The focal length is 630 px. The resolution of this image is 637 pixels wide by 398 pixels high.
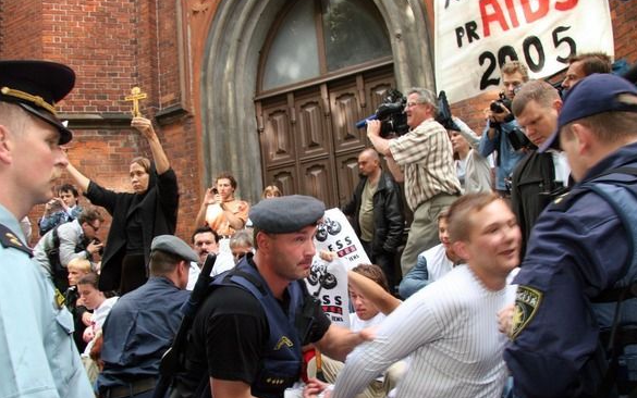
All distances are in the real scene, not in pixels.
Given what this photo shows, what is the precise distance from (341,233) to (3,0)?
440 inches

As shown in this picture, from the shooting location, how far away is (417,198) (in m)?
5.65

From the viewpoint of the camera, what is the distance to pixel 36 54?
39.0 ft

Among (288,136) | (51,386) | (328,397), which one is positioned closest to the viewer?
(51,386)

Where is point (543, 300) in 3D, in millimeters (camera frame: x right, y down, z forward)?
(661, 298, 1840)

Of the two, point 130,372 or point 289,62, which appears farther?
point 289,62

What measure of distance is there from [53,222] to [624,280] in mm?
7996

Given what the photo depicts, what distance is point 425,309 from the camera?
2.53 m

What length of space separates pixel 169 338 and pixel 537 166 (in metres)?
2.63

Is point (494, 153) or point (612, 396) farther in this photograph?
point (494, 153)

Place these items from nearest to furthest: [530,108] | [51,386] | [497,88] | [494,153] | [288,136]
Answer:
[51,386] < [530,108] < [494,153] < [497,88] < [288,136]

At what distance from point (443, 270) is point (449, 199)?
35.1 inches

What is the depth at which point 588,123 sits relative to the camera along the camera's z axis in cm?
210

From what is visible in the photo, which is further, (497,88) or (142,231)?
(497,88)

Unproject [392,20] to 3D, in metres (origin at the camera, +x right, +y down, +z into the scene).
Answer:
(1.06, -2.57, 9.09)

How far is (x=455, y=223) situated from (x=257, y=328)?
3.12ft

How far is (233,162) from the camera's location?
10339 mm

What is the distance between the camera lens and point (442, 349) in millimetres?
2581

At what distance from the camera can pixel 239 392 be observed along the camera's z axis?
2381 millimetres

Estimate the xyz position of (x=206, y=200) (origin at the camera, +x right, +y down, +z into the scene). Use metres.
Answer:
(-1.31, 0.02, 7.38)

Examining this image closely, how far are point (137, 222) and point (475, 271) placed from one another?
4169 millimetres

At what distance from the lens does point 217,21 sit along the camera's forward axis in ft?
34.3

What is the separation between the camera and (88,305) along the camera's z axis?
6.48 meters
